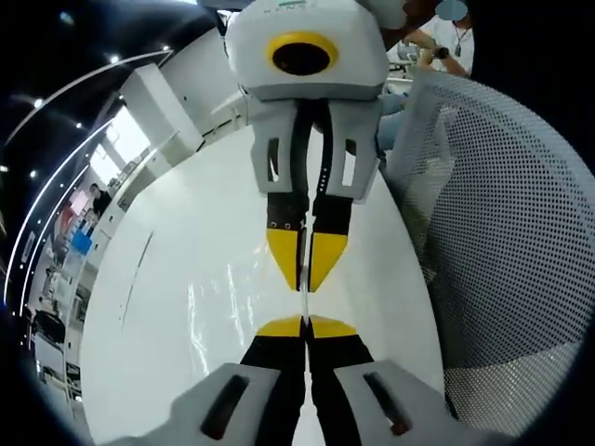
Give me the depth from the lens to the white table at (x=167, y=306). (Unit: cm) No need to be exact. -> Roughly 25 centimetres.
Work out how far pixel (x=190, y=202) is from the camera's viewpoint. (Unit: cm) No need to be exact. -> 45 centimetres.
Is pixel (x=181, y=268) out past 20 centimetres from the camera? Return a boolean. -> True
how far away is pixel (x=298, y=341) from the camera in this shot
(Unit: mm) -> I'd estimate 78 millimetres.
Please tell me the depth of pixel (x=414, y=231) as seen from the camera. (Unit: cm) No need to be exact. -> Around 22 centimetres.
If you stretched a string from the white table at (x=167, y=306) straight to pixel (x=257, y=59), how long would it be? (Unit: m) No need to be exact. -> Just about 0.35 metres.
